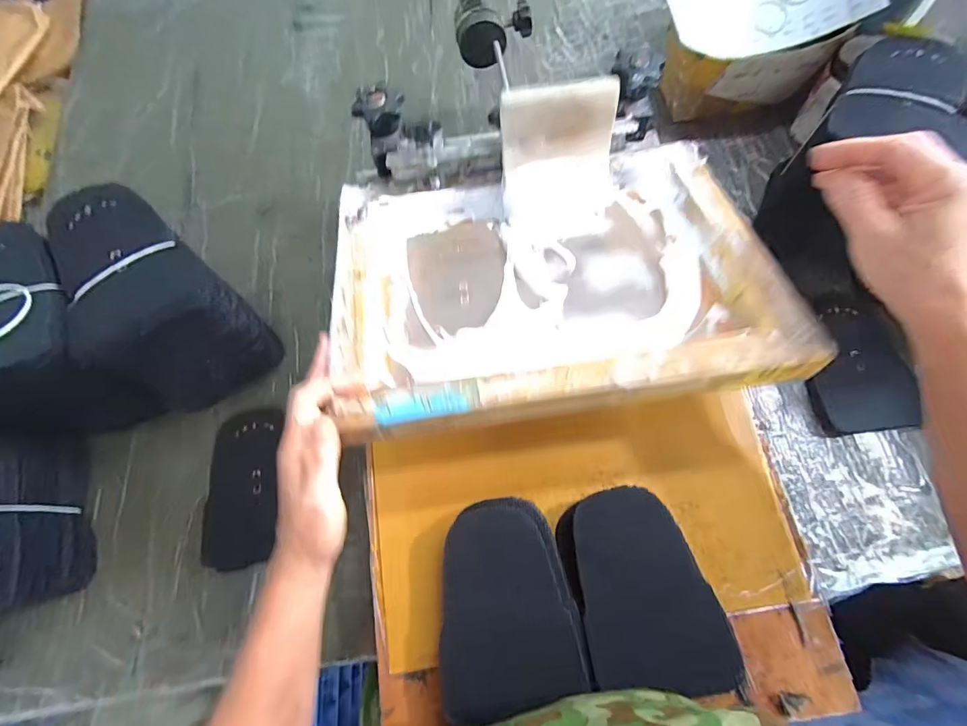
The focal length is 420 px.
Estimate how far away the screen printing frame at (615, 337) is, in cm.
36.8
